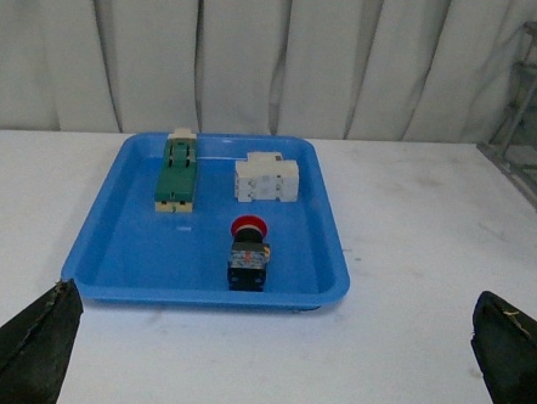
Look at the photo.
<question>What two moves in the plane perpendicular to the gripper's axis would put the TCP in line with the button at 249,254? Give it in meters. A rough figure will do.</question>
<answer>right: 0.02; down: 0.22</answer>
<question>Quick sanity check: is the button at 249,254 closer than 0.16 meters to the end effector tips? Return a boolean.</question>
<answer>False</answer>
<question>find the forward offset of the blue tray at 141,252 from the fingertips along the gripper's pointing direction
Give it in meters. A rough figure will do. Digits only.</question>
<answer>0.33</answer>
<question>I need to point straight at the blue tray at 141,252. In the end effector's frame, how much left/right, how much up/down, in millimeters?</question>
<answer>left: 96; down: 252</answer>
